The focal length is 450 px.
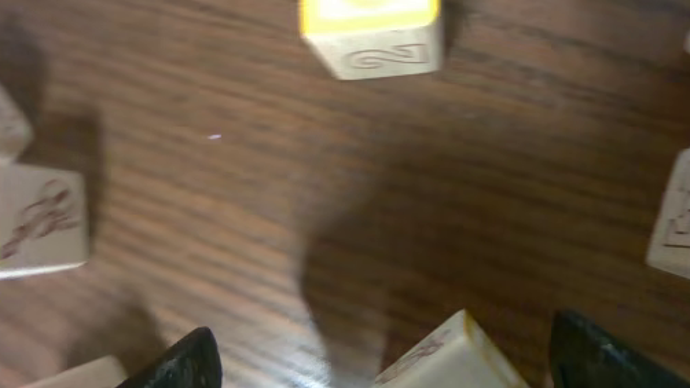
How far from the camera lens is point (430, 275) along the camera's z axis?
11.7 cm

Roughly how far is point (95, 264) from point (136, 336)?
27mm

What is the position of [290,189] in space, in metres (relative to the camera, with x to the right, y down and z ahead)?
(-0.015, -0.001, 0.129)

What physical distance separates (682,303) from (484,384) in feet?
0.193

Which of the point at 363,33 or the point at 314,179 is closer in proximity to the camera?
the point at 363,33

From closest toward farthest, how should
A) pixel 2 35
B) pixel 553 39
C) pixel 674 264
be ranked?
pixel 674 264
pixel 553 39
pixel 2 35

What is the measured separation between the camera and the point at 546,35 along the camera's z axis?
0.115m

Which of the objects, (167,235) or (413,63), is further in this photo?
(167,235)

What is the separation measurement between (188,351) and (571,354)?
0.240 feet

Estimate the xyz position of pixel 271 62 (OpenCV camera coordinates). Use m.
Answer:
(-0.022, -0.039, 0.134)

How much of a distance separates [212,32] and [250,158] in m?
0.043

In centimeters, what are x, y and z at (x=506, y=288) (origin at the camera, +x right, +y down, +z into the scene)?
(4.1, 2.4, 11.2)

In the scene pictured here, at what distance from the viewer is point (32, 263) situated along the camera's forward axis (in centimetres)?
12.5

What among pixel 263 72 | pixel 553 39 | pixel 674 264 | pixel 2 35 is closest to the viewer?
pixel 674 264

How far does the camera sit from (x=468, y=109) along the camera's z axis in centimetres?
11.8

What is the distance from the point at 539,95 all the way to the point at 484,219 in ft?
0.116

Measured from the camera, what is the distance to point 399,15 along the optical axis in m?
0.094

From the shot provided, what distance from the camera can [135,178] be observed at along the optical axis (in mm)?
143

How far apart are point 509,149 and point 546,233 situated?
2.4cm

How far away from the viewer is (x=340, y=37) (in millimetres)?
100

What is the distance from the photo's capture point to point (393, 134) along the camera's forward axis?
12.3cm

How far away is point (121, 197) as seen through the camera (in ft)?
0.471

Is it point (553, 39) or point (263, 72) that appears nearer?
point (553, 39)
